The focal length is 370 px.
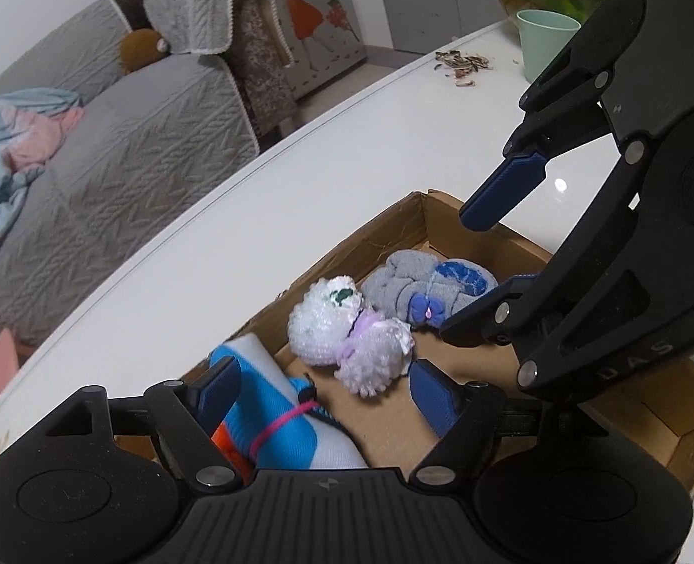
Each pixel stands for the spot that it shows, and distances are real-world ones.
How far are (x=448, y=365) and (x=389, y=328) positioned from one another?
0.047 m

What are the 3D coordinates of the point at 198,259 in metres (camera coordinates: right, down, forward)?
(-0.124, -0.019, 0.296)

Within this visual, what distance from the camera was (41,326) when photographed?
0.789 m

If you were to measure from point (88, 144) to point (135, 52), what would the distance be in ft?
1.590

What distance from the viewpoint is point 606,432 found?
0.067 meters

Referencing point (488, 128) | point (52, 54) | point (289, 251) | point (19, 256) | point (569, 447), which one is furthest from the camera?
point (52, 54)

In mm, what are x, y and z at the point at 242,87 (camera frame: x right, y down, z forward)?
(-298, -566, 956)

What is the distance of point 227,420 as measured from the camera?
0.159 metres

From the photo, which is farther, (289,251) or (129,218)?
(129,218)

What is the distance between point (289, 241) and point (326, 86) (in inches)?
52.76

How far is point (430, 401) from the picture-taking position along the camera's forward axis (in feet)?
0.390

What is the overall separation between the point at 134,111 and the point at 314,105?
71.4 cm

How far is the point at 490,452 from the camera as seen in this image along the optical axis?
75mm

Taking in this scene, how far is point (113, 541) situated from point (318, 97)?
4.961ft

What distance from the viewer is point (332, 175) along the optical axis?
0.320 metres

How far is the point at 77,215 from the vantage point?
763 mm

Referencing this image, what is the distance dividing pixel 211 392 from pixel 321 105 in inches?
54.49

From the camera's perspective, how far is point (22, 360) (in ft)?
2.254

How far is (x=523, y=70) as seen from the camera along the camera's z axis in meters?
0.365

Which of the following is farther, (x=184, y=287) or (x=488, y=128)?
(x=488, y=128)

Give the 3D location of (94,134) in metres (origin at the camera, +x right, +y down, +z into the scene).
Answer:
(-0.671, -0.399, 0.781)

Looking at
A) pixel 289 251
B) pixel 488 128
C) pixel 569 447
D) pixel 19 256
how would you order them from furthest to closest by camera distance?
pixel 19 256, pixel 488 128, pixel 289 251, pixel 569 447

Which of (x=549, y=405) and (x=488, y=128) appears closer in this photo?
(x=549, y=405)
